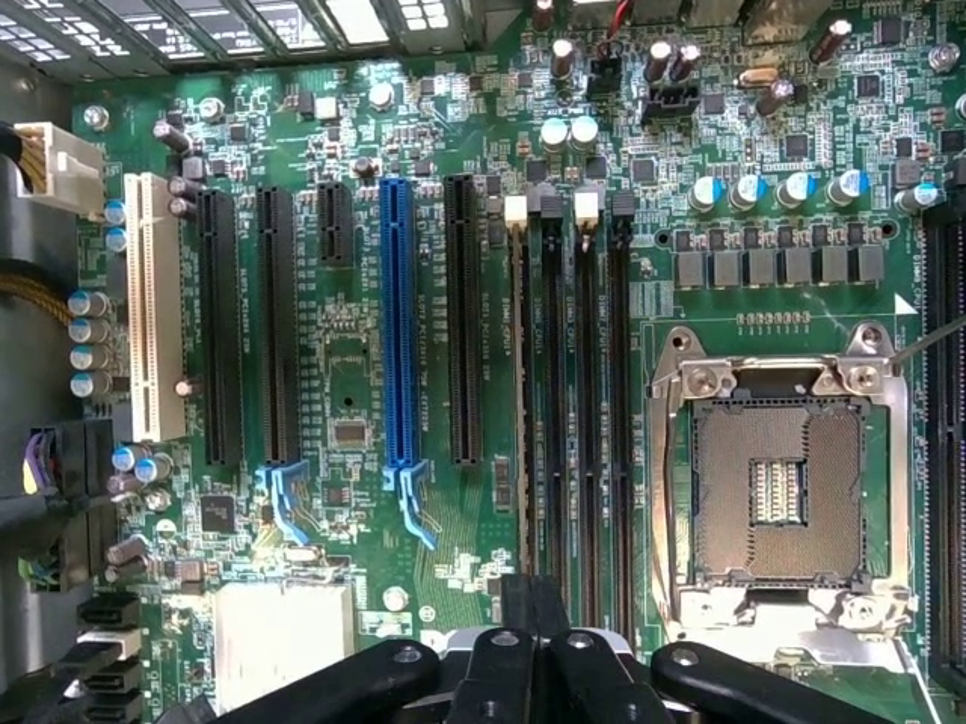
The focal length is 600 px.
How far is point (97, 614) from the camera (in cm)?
20.0
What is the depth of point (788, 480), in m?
0.183
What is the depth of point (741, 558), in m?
0.184
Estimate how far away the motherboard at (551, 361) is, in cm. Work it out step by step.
Physical size ≈ 27.1 cm
Endpoints: (76, 362), (924, 361)
Apparent size = sqrt((924 - 76)^2 + (362 - 361)^2) = 848 px
Distance from the camera = focal length * physical size / apparent size = 600 * 27.1 / 848 = 19.2 cm
